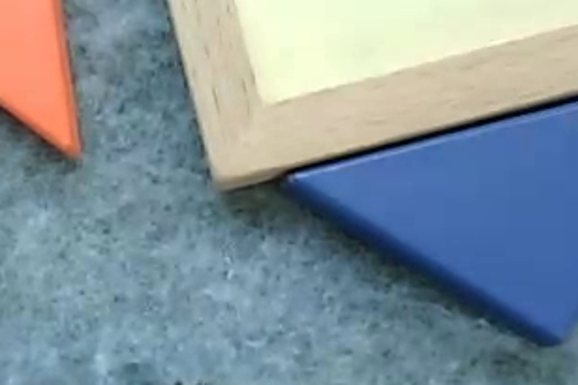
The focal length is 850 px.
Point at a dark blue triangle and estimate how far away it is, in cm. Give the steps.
Location: (517, 211)
Edge pixels: (497, 120), (553, 342)
Size in the image = sqrt((553 - 497)^2 + (342 - 120)^2) = 229 px
Real size: about 3.3 cm
Distance = focal length * real size / size in the image = 850 * 3.3 / 229 = 12.2 cm
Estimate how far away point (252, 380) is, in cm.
13.2
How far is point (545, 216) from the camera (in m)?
0.123
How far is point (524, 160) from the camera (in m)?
0.124
